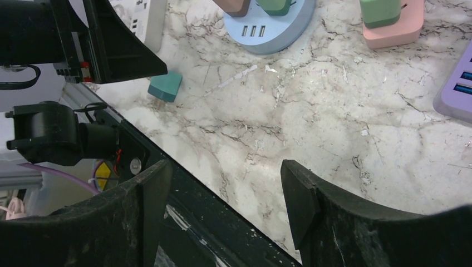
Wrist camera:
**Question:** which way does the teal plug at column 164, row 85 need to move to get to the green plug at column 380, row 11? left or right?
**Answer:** right

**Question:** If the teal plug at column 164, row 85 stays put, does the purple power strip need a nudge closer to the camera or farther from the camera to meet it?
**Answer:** farther

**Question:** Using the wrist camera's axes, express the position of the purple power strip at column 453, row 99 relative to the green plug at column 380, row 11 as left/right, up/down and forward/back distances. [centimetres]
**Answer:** right 4.7, then down 7.0, then back 0.9

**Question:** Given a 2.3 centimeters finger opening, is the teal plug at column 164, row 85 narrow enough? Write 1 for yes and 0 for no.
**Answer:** 0

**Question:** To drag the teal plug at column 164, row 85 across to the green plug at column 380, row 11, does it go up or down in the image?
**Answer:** up

